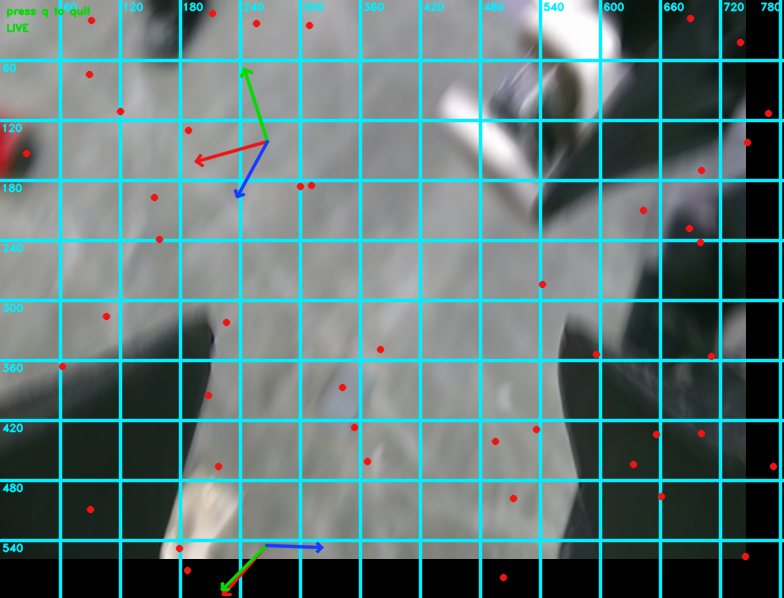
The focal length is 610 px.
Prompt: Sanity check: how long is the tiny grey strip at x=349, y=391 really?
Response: Roughly 2.2 inches

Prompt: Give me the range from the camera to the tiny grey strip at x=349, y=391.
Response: Roughly 16.0 inches

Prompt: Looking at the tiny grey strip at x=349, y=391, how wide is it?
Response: Roughly 1.1 inches

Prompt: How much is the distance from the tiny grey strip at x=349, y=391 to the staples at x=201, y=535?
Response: Roughly 4.9 inches

